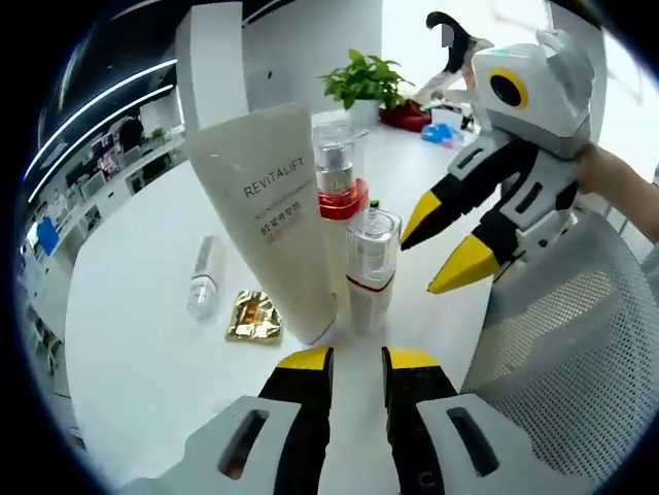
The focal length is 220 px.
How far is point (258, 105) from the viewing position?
2434mm

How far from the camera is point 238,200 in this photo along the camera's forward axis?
7.0 cm

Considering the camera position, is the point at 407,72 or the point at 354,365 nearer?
the point at 354,365

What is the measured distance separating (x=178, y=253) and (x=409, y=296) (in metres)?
0.359

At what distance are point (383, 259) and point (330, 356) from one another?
6.0cm

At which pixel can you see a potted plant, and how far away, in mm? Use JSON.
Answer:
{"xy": [360, 80], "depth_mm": 693}

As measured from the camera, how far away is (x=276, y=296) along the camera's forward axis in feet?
0.367

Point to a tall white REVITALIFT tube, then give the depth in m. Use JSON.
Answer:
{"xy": [270, 211], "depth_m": 0.084}

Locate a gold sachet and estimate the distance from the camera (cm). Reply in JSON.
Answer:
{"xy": [254, 316], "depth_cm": 21.0}

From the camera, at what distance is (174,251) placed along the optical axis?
28.7cm

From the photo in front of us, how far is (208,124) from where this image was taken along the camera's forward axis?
5.826 feet

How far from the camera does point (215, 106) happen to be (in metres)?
1.720

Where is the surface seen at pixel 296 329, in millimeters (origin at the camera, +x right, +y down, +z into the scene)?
(-38, 52, 142)

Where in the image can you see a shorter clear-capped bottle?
[371,270]

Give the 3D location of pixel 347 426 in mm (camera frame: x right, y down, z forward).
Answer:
(-2, 137, 135)

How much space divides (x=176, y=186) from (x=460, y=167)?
0.758m

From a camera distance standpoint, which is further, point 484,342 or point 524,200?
point 484,342

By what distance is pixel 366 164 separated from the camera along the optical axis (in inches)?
19.23

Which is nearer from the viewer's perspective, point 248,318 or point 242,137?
point 242,137

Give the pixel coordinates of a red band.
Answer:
[342, 207]

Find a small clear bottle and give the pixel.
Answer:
(204, 273)

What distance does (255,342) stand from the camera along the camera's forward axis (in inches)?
7.42

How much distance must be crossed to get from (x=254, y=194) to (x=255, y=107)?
3494 mm
